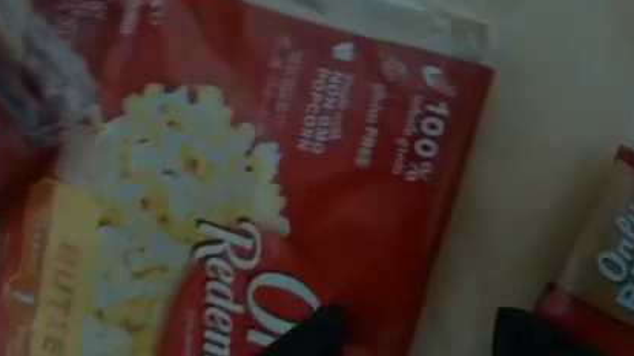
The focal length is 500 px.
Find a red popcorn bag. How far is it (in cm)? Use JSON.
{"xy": [243, 201], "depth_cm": 10.8}
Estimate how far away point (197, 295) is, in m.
0.113
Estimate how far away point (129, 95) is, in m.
0.111
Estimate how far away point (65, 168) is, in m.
0.114
